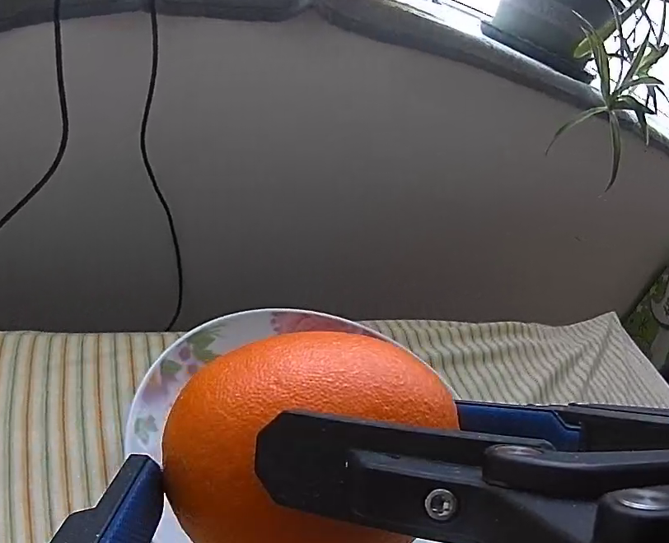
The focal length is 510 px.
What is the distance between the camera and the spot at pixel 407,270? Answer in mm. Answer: about 545 millimetres
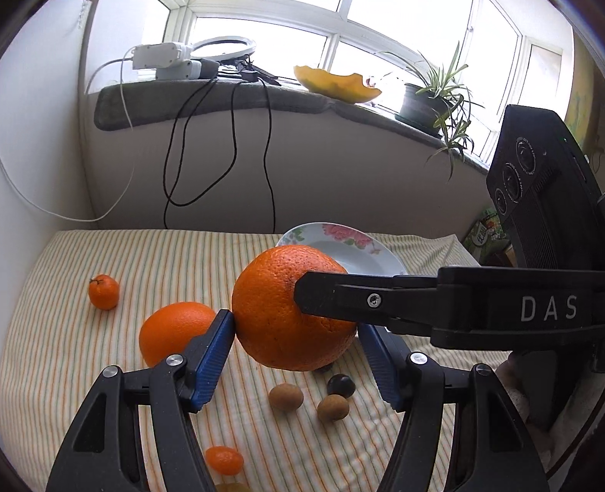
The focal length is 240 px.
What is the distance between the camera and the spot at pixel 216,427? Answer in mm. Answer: about 138 millimetres
